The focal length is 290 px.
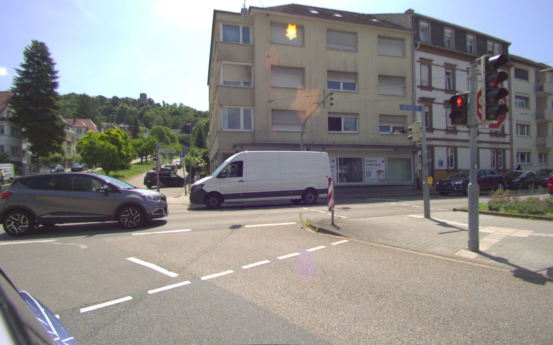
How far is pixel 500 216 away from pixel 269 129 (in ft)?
44.9

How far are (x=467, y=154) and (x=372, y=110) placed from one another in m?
10.6

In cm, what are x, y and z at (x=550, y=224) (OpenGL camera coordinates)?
(677, -125, -699)

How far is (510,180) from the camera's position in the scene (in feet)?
59.7

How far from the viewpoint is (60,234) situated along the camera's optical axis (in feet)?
23.7

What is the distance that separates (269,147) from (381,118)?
9661 millimetres

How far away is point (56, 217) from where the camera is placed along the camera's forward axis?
7.36 metres

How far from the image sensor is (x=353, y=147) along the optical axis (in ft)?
63.7

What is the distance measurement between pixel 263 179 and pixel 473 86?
8810mm

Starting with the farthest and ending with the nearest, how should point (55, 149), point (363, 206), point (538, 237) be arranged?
point (55, 149), point (363, 206), point (538, 237)

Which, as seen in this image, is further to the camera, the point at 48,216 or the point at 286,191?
the point at 286,191

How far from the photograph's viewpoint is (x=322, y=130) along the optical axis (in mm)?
20467

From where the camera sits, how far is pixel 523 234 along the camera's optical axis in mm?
6173

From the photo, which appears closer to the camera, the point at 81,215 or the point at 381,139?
the point at 81,215

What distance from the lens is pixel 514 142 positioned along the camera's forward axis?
2803 centimetres

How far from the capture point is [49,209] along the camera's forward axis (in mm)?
7333

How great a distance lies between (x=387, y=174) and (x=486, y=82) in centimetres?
1720

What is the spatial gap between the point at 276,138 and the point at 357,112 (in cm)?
655

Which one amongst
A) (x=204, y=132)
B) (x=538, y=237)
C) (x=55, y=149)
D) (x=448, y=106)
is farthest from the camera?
(x=204, y=132)

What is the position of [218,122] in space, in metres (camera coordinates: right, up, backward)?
(-3.99, 3.55, -21.30)

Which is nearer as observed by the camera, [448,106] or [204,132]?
[448,106]

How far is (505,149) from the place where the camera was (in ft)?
89.6

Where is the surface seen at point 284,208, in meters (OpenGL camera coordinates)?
(0.54, -1.52, -12.28)
